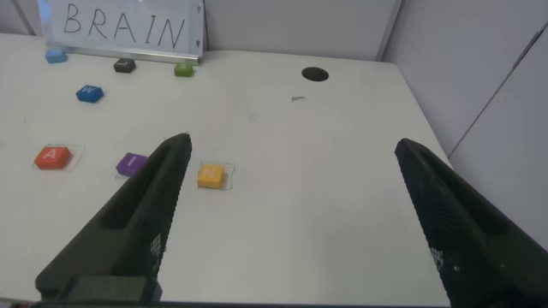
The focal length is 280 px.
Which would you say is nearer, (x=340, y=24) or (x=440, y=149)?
(x=440, y=149)

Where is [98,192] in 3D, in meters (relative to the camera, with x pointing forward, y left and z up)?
(0.359, 0.226, -0.047)

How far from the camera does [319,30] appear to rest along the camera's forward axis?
62.2cm

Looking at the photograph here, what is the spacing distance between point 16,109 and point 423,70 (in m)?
0.743

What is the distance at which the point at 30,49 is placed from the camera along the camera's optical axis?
1.982 feet

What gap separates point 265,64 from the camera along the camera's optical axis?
0.619 meters

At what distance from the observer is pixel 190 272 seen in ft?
0.979

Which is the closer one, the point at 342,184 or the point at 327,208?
the point at 327,208

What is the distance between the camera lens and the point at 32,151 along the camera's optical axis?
0.401 m

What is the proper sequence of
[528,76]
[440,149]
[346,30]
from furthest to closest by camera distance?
[346,30] → [440,149] → [528,76]

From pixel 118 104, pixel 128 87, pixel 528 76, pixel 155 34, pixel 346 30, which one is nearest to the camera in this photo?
pixel 528 76

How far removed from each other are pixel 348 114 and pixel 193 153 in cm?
28.5

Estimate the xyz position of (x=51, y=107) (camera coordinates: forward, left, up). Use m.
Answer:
(0.473, 0.378, 0.086)

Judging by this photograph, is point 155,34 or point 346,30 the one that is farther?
point 346,30

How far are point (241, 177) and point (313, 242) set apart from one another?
0.134m

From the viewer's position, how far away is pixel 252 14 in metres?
0.598

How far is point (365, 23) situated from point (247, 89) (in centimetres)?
31.1

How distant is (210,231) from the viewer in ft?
1.095

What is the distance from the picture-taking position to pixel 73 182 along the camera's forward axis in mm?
369

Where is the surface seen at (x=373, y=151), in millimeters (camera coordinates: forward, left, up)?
(448, -165, 10)

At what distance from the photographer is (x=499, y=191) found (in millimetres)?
377

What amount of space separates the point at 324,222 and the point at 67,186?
34.1 cm

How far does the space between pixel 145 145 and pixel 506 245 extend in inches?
17.20
